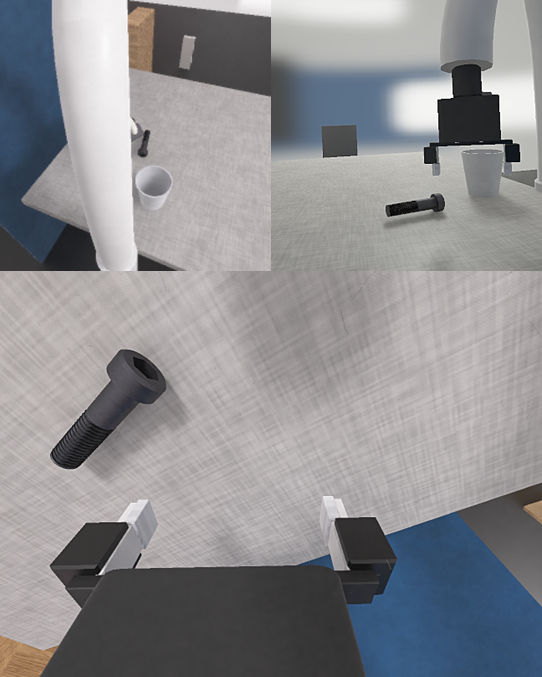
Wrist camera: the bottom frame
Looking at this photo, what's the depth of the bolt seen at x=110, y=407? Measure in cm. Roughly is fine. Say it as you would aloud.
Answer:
Fifteen centimetres
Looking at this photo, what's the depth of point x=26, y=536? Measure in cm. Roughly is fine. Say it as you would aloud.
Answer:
Twenty-five centimetres
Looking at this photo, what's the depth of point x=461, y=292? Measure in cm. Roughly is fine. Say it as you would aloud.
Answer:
Fifteen centimetres
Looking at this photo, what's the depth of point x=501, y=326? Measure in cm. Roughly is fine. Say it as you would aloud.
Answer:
Sixteen centimetres
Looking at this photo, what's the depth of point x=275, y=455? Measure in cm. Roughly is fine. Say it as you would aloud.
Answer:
Twenty-one centimetres
